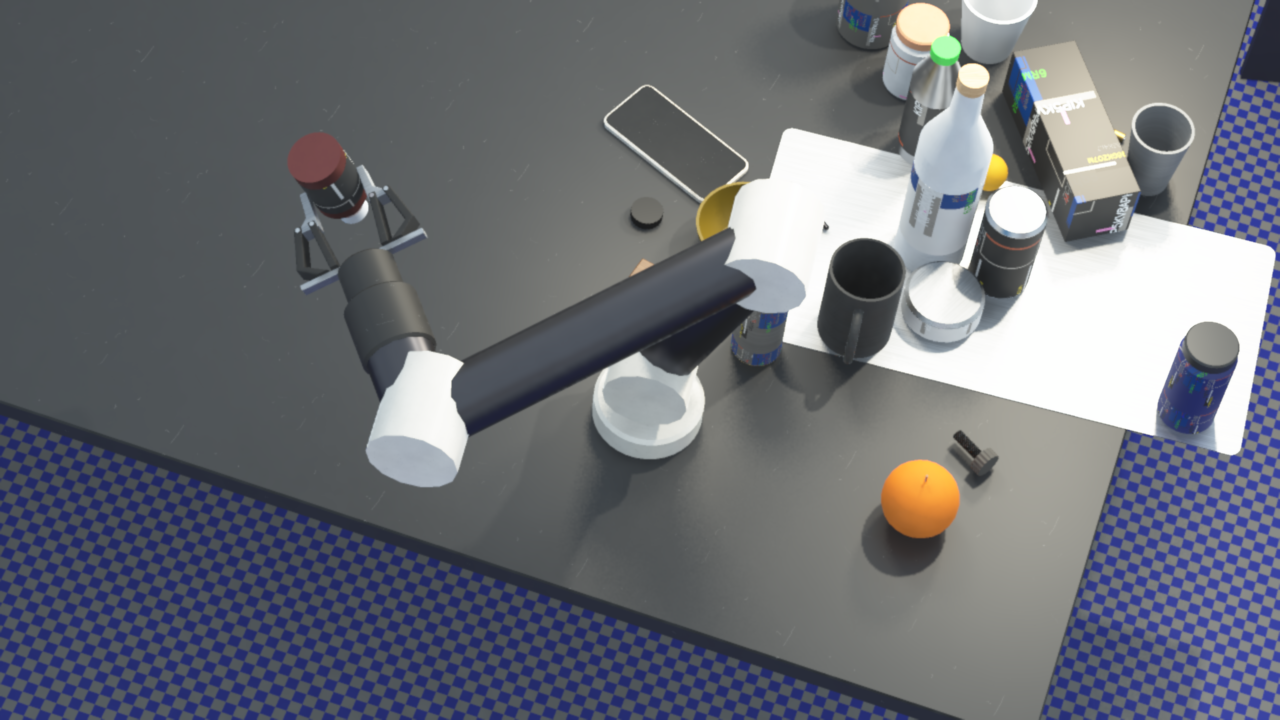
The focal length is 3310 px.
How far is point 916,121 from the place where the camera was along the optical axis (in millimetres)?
3525

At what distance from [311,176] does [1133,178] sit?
92.1 centimetres

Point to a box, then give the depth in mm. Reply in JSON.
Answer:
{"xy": [1070, 141], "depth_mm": 3527}

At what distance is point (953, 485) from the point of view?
10.834 feet

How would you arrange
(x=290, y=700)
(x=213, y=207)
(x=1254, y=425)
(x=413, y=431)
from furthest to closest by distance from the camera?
1. (x=1254, y=425)
2. (x=290, y=700)
3. (x=213, y=207)
4. (x=413, y=431)

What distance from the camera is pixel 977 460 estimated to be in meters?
3.363

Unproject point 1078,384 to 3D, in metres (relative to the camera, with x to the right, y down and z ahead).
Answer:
(0.457, 0.026, 3.449)

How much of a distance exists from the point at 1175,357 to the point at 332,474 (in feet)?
2.827

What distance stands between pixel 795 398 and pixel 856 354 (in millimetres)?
83

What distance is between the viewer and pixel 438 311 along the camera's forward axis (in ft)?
11.291

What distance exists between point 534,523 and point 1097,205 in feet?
2.294

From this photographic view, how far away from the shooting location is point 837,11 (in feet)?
12.027

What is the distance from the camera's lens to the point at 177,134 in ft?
11.608

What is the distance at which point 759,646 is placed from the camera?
3.258m

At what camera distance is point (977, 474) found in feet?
11.060

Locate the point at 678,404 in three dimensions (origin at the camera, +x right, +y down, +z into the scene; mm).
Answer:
(38, 44, 3277)

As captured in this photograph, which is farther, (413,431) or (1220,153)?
(1220,153)

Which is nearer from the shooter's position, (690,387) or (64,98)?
(690,387)

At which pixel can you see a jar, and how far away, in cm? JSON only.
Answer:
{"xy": [1198, 377], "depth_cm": 333.1}
